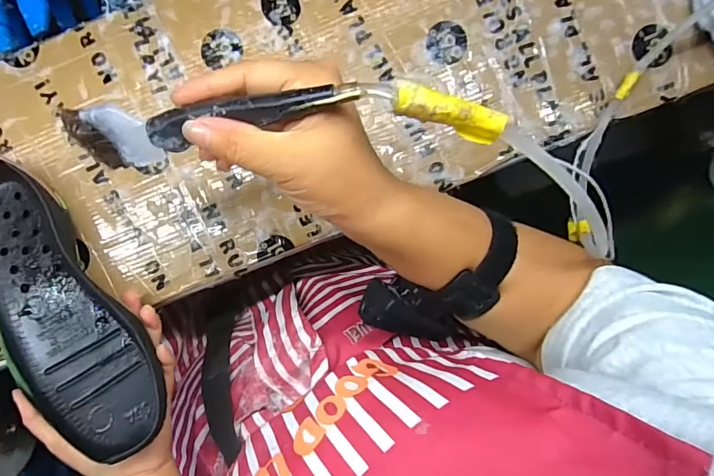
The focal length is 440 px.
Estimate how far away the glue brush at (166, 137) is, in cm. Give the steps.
Opposite edges: (61, 124), (359, 99)
Real size across the view ≈ 15.3 cm
Size in pixels = sqrt((359 - 61)^2 + (124 - 99)^2) = 299 px
Distance from the camera = focal length * real size / size in pixels = 440 * 15.3 / 299 = 22.5 cm
